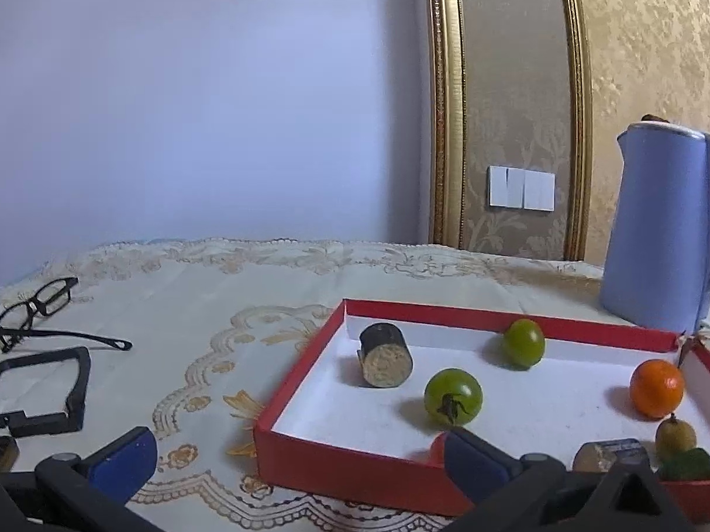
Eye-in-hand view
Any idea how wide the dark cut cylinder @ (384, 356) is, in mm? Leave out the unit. 33
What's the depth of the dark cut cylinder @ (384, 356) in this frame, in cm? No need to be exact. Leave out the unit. 28
